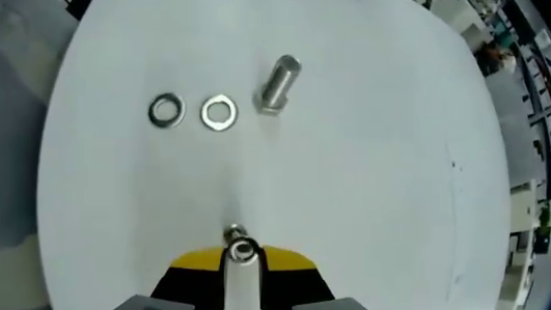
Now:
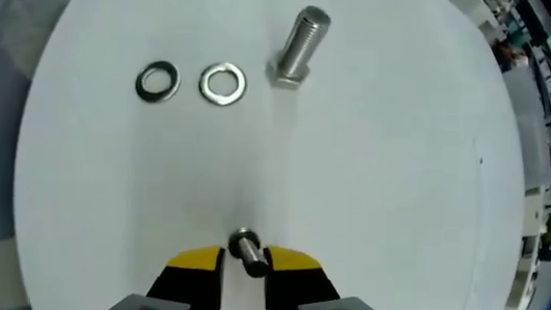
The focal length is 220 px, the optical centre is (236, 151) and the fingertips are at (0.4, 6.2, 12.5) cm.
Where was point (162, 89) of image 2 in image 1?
[170, 117]
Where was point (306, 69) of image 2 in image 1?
[285, 100]
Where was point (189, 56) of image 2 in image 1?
[190, 89]
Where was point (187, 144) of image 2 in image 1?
[192, 162]
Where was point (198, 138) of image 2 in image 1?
[200, 157]
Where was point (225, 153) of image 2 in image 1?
[222, 169]
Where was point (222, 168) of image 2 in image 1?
[220, 181]
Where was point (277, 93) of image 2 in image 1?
[262, 119]
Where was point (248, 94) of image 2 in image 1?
[239, 121]
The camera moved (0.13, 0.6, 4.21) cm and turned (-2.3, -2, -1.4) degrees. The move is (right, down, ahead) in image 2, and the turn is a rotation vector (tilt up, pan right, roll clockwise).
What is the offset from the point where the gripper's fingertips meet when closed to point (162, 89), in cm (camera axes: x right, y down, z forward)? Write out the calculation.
Same point in image 1: (170, 117)
Lens distortion: too large to triangulate
Depth ~ 15.3 cm
Right of the camera ~ -5.5 cm
Down from the camera ~ -4.7 cm
From the fingertips = (right, down, depth) - fingertips = (-5.5, -4.7, 15.3) - (0.4, 6.2, 12.5) = (-5.9, -10.9, 2.8) cm
Between the fingers? no
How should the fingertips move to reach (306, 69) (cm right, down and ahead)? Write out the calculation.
Same point in image 1: (285, 100)
Lens distortion: too large to triangulate
Depth ~ 14.9 cm
Right of the camera ~ 5.2 cm
Down from the camera ~ -6.0 cm
From the fingertips = (right, down, depth) - fingertips = (5.2, -6.0, 14.9) - (0.4, 6.2, 12.5) = (4.8, -12.2, 2.4) cm
Between the fingers? no
